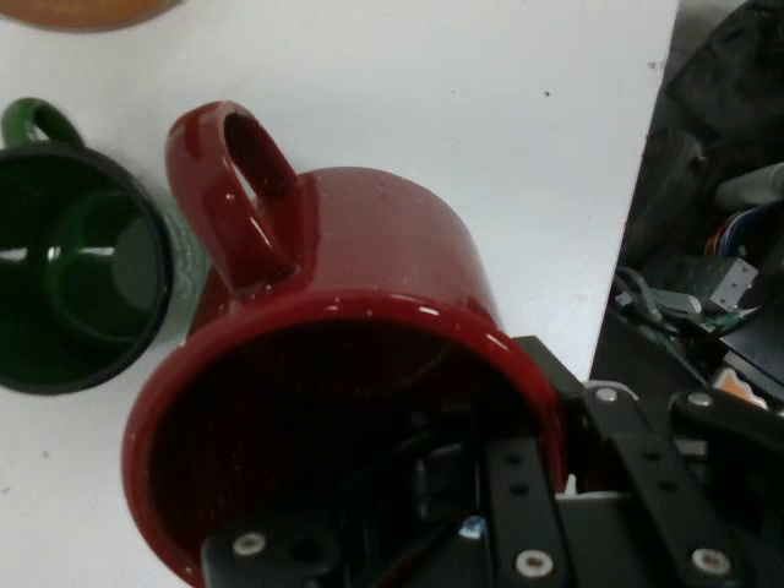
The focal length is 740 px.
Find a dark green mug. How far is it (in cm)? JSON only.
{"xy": [80, 283], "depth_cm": 33.5}
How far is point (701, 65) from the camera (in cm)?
82.4
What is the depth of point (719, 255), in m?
0.687
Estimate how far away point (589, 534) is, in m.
0.109
